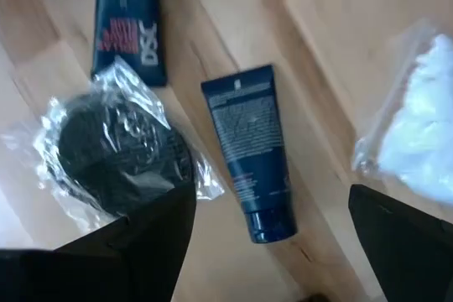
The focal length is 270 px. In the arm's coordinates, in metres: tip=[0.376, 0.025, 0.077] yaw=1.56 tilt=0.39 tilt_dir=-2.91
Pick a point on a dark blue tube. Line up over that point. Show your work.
Dark blue tube: pixel (249, 151)
Going straight down, the gripper lands at: (275, 190)
Offset right in the picture ≈ -0.014 m
Offset up in the picture ≈ 0.022 m
Picture right, in the arm's axes = (cos(yaw), sin(yaw)) = (cos(1.56), sin(1.56)) = (0.011, 1.000)
Picture up, in the arm's axes = (-sin(yaw), cos(yaw)) = (-1.000, 0.011)
Move = offset right × picture right + offset up × picture up = -0.014 × (0.011, 1.000) + 0.022 × (-1.000, 0.011) = (-0.022, -0.014) m
Target = tip + move = (0.376, 0.025) + (-0.022, -0.014) = (0.354, 0.011) m
Length of the move = √((-0.022)² + (-0.014)²) = 0.026 m
Lined up to begin with (within 0.02 m)? 0.026 ≥ 0.02, so no
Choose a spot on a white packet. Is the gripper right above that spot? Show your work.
White packet: pixel (449, 143)
Going straight down, the gripper lands at: (275, 190)
Offset right in the picture ≈ 0.098 m
Offset up in the picture ≈ 0.026 m
Picture right, in the arm's axes = (cos(yaw), sin(yaw)) = (cos(1.56), sin(1.56)) = (0.011, 1.000)
Picture up, in the arm's axes = (-sin(yaw), cos(yaw)) = (-1.000, 0.011)
Move = offset right × picture right + offset up × picture up = 0.098 × (0.011, 1.000) + 0.026 × (-1.000, 0.011) = (-0.025, 0.098) m
Target = tip + move = (0.376, 0.025) + (-0.025, 0.098) = (0.351, 0.123) m
Length of the move = √((-0.025)² + 0.098²) = 0.101 m
Lined up (within 0.02 m)? 0.101 ≥ 0.02, so no
